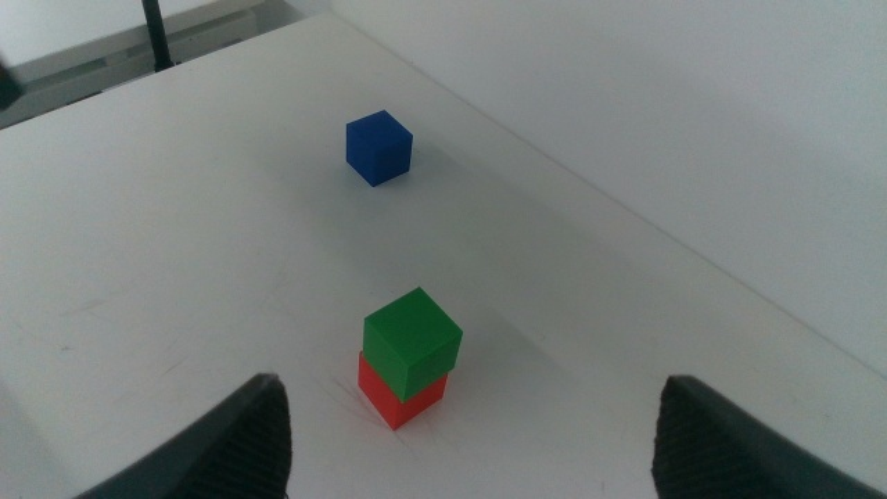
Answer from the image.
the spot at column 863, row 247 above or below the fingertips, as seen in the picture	Above
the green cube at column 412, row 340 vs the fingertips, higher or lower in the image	Higher
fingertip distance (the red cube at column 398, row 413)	359 mm
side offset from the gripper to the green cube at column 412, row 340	Left: 27 mm
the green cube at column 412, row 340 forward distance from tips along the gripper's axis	276 mm
